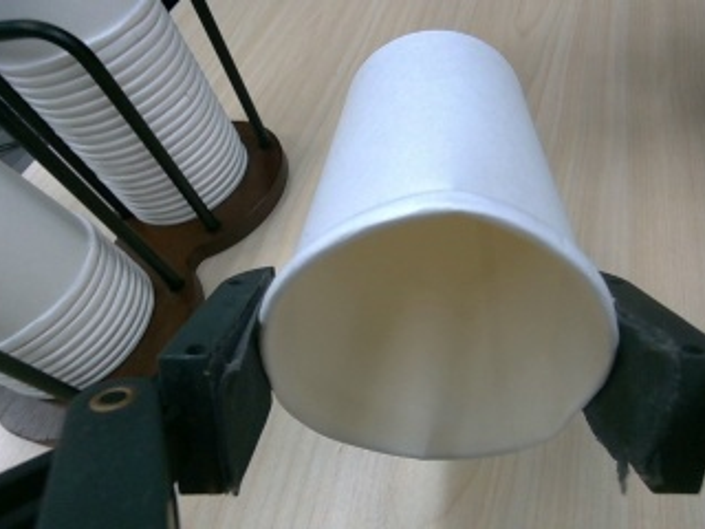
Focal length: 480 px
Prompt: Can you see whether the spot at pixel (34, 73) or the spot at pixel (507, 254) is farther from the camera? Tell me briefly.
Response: Probably the spot at pixel (34, 73).

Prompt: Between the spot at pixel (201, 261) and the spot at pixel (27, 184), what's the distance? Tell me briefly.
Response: ~8.7 centimetres

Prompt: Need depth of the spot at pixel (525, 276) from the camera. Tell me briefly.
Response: Estimated at 6.5 centimetres.

